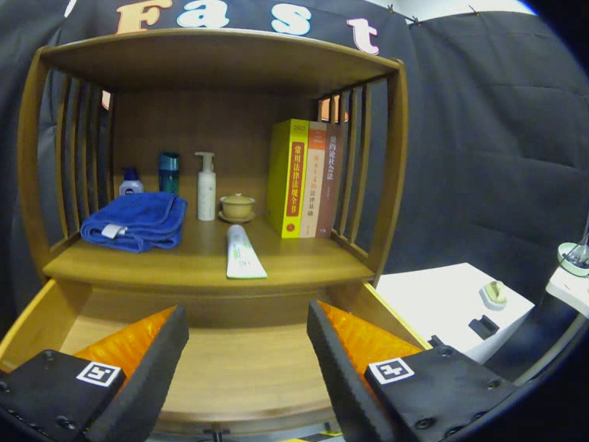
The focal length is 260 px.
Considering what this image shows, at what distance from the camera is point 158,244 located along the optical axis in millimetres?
439

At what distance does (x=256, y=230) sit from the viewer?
63.0cm

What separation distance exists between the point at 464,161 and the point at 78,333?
5.892 ft

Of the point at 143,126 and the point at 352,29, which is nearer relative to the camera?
the point at 143,126

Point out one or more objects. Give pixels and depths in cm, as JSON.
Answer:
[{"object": "small lidded cup", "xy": [237, 206], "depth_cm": 62.6}, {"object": "pump bottle", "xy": [206, 187], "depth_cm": 62.2}, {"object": "folded blue towel", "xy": [136, 221], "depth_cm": 42.8}, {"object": "drawer", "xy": [227, 376], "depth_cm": 33.6}, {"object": "tube", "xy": [242, 253], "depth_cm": 43.8}]

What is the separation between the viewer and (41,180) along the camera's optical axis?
0.692 m

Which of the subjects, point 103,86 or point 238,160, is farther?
point 238,160

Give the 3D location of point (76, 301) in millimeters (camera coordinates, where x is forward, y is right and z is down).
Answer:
(355, -427, 200)

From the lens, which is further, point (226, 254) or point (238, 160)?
point (238, 160)

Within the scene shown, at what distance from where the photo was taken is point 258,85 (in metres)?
0.525

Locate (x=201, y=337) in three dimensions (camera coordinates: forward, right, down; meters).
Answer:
(0.405, -0.160, 0.250)

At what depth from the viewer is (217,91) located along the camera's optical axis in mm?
586

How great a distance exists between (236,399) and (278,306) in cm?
26.2

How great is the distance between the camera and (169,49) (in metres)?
0.272

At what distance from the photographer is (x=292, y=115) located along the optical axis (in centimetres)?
67.6

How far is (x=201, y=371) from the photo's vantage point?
332mm

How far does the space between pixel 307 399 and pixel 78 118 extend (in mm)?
782

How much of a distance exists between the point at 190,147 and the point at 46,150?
2.492ft
